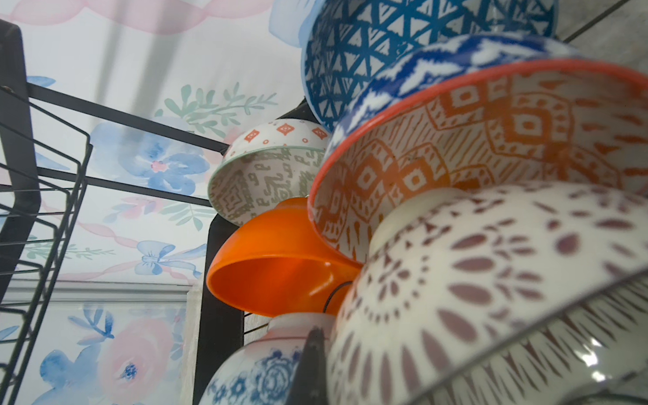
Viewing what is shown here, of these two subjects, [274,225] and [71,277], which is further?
[71,277]

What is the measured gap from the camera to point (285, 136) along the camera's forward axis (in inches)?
7.16

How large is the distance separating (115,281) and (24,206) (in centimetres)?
44.3

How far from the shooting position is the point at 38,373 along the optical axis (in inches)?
21.70

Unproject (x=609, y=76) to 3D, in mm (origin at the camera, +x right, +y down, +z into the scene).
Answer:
(72, -30, 70)

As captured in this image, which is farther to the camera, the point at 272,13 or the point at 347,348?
the point at 272,13

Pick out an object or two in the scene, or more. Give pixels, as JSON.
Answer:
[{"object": "white dark-lattice bowl", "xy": [529, 280]}]

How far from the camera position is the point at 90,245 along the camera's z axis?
0.528 meters

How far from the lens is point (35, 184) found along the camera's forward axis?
0.249 metres

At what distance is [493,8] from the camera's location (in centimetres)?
12.8

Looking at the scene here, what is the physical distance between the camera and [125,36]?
272 millimetres

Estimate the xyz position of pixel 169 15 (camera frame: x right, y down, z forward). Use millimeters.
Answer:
(-139, -160, 262)

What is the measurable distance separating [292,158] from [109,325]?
26.13 inches

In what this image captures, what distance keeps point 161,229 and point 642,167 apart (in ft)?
1.897

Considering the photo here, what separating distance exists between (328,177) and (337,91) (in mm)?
74

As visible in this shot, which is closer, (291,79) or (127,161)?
(291,79)

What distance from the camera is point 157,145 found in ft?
1.244

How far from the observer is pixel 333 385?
6.9 centimetres
